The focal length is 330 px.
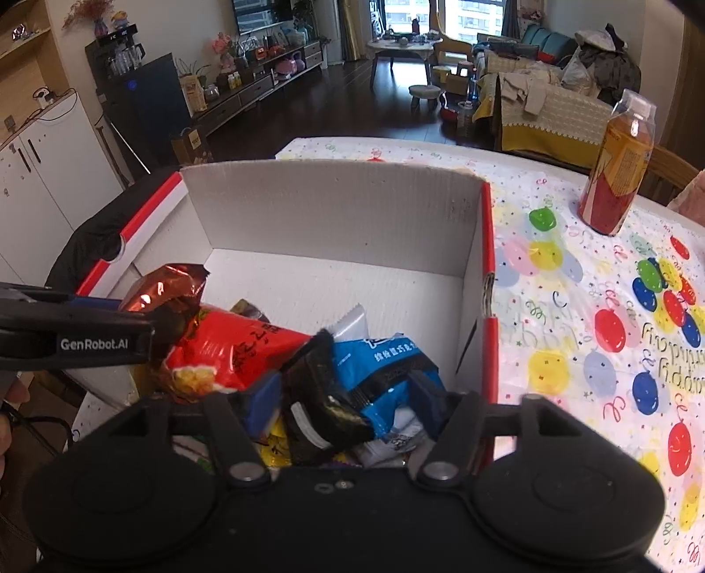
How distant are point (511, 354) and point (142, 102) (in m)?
2.169

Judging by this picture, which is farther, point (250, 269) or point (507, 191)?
point (507, 191)

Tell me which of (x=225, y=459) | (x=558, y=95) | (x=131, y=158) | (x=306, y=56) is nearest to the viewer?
(x=225, y=459)

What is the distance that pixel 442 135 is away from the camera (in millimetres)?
2036

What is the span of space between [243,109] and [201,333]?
2848mm

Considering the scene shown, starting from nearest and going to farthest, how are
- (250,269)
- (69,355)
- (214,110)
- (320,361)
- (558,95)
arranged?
(69,355), (320,361), (250,269), (558,95), (214,110)

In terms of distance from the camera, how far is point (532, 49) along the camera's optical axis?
1687 mm

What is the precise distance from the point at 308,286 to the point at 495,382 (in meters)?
0.210

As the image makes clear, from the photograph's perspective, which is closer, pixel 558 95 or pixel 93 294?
pixel 93 294

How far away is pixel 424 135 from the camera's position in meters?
2.062

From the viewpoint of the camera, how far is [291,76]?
2.899 m

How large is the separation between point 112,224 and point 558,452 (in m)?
0.555

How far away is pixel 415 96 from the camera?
2325 millimetres

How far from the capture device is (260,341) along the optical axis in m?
0.201

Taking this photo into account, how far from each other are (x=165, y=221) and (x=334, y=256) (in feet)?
0.550

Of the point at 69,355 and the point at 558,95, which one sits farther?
the point at 558,95

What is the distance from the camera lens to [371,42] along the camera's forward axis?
2622mm

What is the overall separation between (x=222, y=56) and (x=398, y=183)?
3.080 meters

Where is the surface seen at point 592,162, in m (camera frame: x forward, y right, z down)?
(1.381, 1.439, -0.797)

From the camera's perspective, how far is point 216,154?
7.055ft

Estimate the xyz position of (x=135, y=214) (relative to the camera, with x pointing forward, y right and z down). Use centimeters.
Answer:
(23.6, -18.1, -7.4)

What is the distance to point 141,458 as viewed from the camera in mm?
52

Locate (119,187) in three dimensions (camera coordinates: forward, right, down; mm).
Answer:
(1498, -1310, -656)
